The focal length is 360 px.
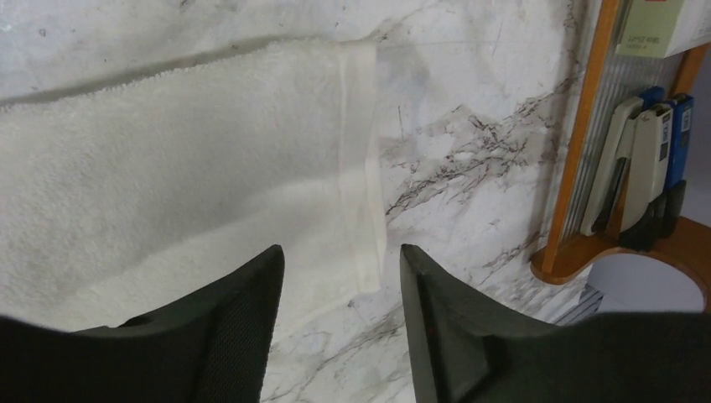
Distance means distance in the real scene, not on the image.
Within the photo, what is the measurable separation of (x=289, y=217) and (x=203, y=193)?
0.048 meters

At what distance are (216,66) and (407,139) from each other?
115mm

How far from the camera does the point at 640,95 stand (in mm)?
327

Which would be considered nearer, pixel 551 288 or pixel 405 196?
pixel 405 196

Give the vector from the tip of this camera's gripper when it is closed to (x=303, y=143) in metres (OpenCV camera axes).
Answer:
(-0.020, -0.050, 0.032)

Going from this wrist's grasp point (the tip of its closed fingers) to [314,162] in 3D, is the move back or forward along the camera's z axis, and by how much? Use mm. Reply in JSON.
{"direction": "forward", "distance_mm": 41}

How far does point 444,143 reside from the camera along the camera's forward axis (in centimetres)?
24.0

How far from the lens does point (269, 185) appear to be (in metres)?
0.183

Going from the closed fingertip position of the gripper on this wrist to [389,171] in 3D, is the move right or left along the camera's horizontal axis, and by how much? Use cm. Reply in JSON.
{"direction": "right", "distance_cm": 2.6}

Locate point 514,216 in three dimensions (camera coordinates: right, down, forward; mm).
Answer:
(143, 9, 332)

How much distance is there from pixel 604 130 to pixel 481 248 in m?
0.155

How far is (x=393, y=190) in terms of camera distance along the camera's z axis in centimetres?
23.3

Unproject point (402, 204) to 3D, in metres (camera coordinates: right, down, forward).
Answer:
(0.029, -0.001, 0.243)

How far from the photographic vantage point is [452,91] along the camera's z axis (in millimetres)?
222

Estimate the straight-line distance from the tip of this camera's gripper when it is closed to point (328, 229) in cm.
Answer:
6.9

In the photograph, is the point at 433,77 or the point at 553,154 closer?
the point at 433,77

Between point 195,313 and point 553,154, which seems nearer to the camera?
point 195,313

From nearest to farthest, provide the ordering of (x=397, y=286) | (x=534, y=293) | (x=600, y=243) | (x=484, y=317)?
(x=484, y=317) < (x=397, y=286) < (x=600, y=243) < (x=534, y=293)

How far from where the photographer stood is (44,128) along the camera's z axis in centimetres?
12.6

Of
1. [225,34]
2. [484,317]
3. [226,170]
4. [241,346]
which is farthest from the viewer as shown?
[226,170]

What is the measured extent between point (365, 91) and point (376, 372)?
0.820 feet

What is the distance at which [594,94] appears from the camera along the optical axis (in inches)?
10.28

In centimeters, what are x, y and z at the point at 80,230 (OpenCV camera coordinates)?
(-11.3, 1.0, 14.6)

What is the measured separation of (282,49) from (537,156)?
241 millimetres

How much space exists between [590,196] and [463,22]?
0.855 ft

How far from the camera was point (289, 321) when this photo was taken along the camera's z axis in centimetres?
23.3

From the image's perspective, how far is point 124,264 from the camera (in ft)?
0.531
